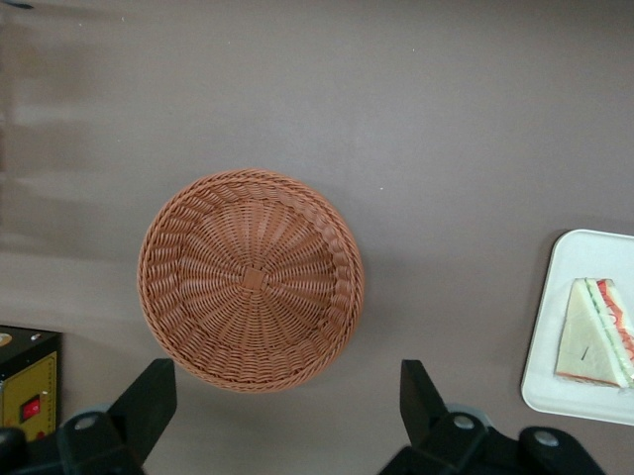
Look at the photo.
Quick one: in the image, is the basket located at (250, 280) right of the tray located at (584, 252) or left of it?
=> Left
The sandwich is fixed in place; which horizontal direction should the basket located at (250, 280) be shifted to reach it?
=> Right
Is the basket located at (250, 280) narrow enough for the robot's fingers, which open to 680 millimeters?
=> Yes
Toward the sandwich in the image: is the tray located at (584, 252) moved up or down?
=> Down
